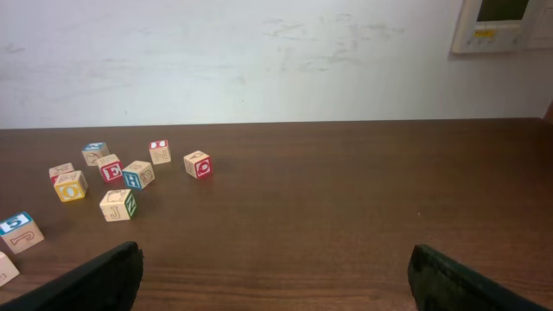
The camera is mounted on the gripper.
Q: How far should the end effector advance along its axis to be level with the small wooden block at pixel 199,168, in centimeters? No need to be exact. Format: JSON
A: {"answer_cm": 32}
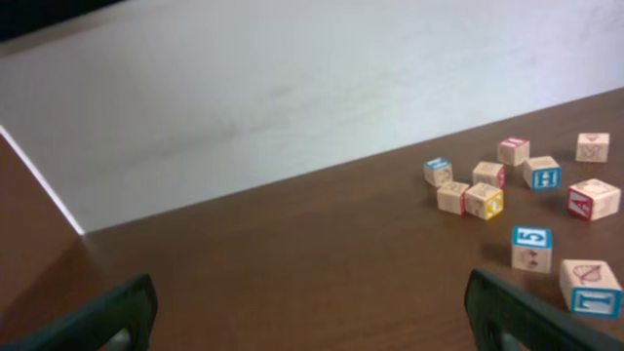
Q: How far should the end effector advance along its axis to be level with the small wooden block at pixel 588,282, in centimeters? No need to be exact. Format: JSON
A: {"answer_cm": 12}
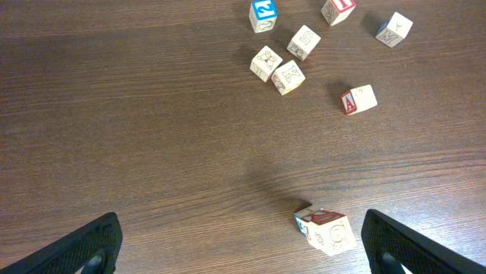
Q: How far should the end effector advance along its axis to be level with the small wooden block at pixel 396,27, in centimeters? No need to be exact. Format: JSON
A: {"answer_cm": 32}
